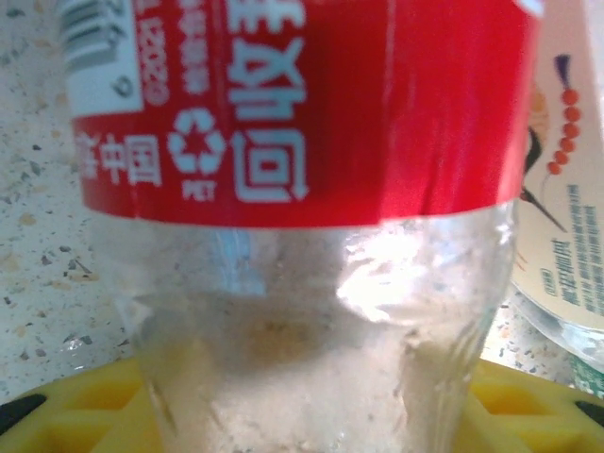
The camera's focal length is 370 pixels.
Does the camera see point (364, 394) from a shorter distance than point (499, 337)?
yep

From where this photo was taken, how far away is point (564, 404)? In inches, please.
About 2.4 inches.

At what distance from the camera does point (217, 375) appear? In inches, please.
Approximately 2.0 inches.

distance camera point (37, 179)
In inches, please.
That's 3.1 inches.

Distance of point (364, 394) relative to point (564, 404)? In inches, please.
Estimated: 1.5 inches.

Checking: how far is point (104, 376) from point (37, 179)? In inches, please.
Around 1.7 inches.

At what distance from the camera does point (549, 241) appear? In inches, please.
Its depth is about 3.3 inches.

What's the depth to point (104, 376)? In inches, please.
It's roughly 2.8 inches from the lens.

